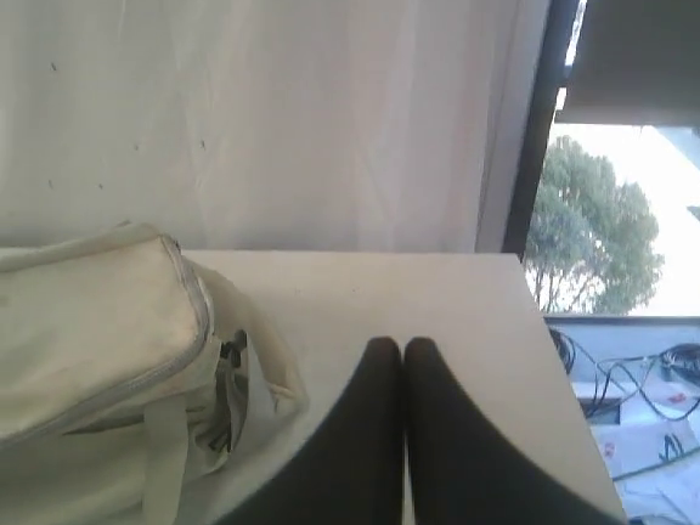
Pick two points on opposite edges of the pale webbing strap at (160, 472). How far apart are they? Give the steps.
Actual size ≈ 3.5 cm
Edges: (145, 472), (183, 473)
Size in pixels = √((183 - 145)² + (473 - 472)²) = 38 px
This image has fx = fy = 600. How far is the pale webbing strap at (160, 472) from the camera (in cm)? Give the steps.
Distance from the camera = focal length · actual size / size in pixels = 600 · 3.5 / 38 = 55.3 cm
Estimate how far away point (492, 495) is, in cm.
6.7
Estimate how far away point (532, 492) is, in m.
0.067
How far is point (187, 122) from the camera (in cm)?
86.0
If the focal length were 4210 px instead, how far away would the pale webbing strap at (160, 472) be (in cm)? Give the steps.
Distance from the camera = focal length · actual size / size in pixels = 4210 · 3.5 / 38 = 387.8 cm
